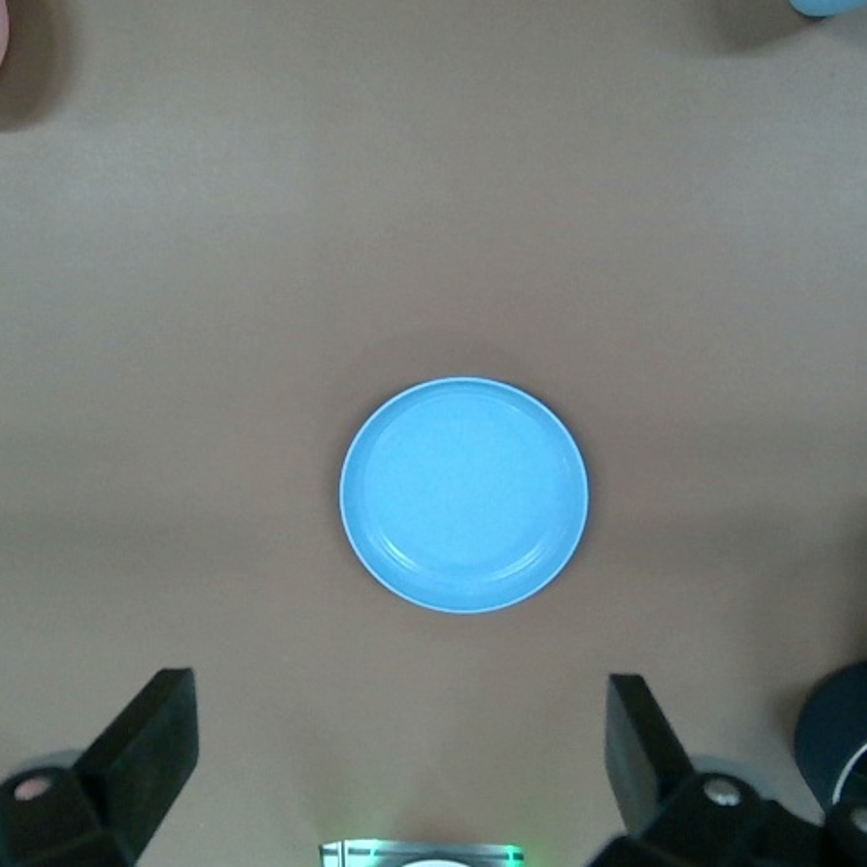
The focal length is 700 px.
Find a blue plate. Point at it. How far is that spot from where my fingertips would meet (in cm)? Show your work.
Where the fingertips would meet: at (408, 690), depth ~ 16.4 cm
Blue plate: at (463, 474), depth ~ 57.8 cm
Ahead = object depth - fingertip depth = 57.8 - 16.4 = 41.4 cm
Right of the fingertips ~ 1.8 cm
Down from the fingertips ~ -2.9 cm
Total distance = sqrt(ahead**2 + right**2 + down**2) = sqrt(41.4**2 + 1.8**2 + (-2.9)**2) = 41.5 cm
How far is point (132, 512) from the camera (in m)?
0.60
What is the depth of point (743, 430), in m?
0.57
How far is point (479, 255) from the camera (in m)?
0.54
